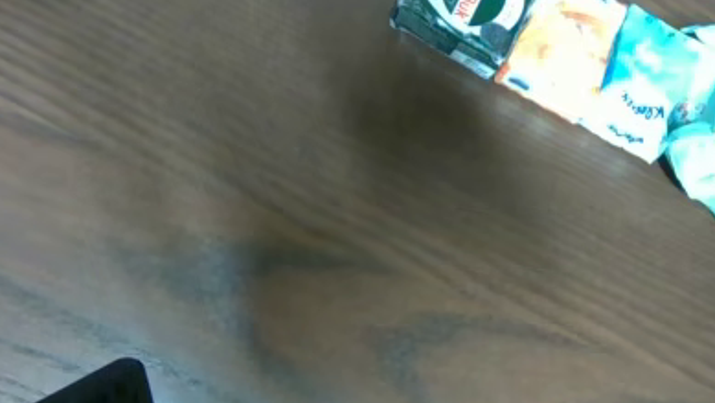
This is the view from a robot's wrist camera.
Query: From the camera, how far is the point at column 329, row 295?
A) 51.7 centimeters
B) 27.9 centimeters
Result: B)
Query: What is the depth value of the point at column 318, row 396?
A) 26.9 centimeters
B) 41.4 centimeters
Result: A)
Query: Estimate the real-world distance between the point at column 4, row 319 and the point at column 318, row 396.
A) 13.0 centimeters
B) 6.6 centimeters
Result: A)
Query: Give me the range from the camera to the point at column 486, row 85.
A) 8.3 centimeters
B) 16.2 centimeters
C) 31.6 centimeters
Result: C)
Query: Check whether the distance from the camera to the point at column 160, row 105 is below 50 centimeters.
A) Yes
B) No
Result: A)
